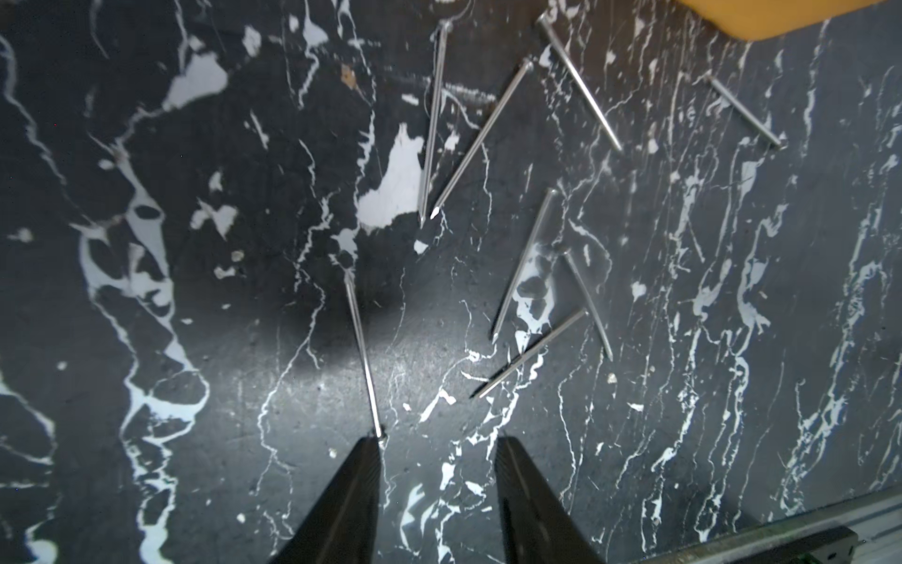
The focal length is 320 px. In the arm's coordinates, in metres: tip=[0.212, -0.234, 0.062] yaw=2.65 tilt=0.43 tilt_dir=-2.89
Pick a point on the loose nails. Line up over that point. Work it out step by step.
Loose nails: pixel (522, 263)
Going straight down, the gripper lands at: (403, 371)
Gap right in the picture ≈ 0.059 m
Gap up in the picture ≈ 0.044 m
Picture right, in the arm's axes = (cos(yaw), sin(yaw)) = (cos(2.65), sin(2.65)) = (-0.882, 0.472)
Picture up, in the arm's axes = (-sin(yaw), cos(yaw)) = (-0.472, -0.882)
Move = gap right × picture right + gap up × picture up = 0.059 × (-0.882, 0.472) + 0.044 × (-0.472, -0.882) = (-0.073, -0.011) m
Goal = tip + move = (0.212, -0.234) + (-0.073, -0.011) = (0.139, -0.245) m
Length of the move = √((-0.073)² + (-0.011)²) = 0.074 m
Lined up before moving (within 0.02 m)? 0.074 ≥ 0.02, so no
